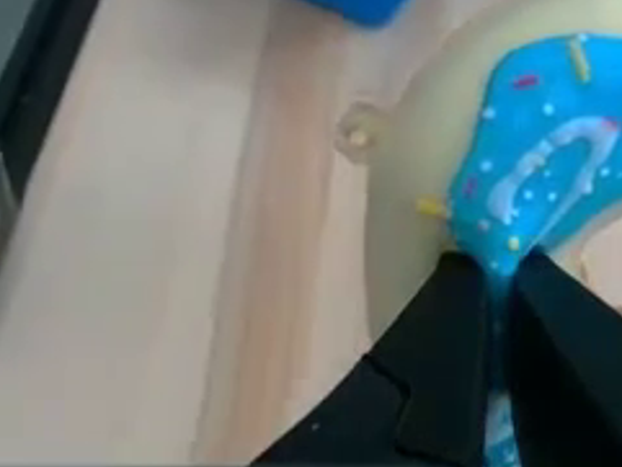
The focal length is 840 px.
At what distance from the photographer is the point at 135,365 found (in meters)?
0.267

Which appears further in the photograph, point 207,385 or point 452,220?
point 207,385

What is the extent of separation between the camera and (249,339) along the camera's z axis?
0.279 meters

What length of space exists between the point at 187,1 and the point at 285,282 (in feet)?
0.409

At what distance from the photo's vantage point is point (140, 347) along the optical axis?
0.884 feet

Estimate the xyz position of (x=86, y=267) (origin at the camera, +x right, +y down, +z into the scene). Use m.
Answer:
(-0.069, 0.010, 0.278)

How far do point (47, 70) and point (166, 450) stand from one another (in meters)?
0.139

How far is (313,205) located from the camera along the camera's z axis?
1.009ft

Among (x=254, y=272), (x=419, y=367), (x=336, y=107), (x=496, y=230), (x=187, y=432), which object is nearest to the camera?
(x=419, y=367)

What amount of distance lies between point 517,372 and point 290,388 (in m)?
0.183

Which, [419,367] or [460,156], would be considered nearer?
[419,367]

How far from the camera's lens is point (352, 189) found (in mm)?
315

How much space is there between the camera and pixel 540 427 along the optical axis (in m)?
0.087

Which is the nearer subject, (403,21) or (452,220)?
(452,220)

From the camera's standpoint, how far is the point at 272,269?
292mm

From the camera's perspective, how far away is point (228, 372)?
0.272 metres

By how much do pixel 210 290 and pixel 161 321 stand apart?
0.019 m

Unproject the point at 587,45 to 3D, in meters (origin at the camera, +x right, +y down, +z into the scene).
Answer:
(0.033, -0.023, 0.097)

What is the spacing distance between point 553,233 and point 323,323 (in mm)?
190

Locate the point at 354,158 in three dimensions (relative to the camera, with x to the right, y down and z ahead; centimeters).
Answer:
(1.7, -2.9, 32.2)

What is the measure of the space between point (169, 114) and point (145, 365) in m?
0.093

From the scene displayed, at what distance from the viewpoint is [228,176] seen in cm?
30.5

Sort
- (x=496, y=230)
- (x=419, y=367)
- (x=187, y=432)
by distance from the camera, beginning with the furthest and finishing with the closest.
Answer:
(x=187, y=432)
(x=496, y=230)
(x=419, y=367)
